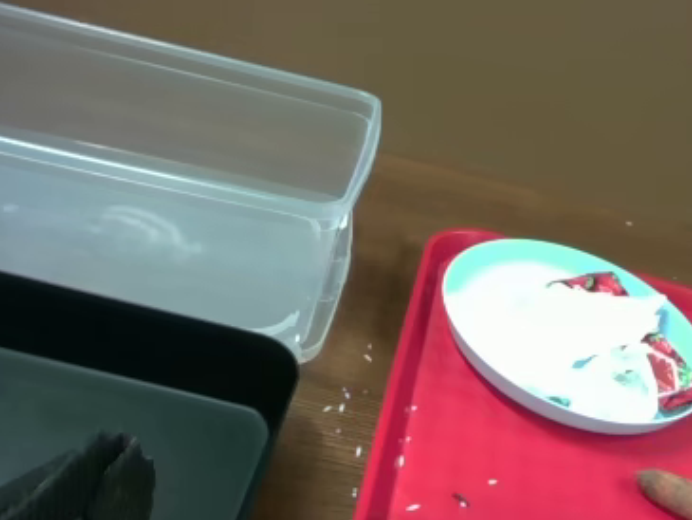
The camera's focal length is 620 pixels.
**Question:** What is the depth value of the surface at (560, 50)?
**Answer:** Close to 53.1 centimetres.

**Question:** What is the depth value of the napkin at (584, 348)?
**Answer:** Close to 38.1 centimetres.

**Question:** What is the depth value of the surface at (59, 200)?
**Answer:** Close to 31.8 centimetres.

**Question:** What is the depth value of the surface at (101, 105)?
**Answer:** Close to 46.6 centimetres.

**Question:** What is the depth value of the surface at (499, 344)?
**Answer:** Close to 37.3 centimetres.

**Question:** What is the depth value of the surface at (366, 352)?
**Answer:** Close to 36.8 centimetres.

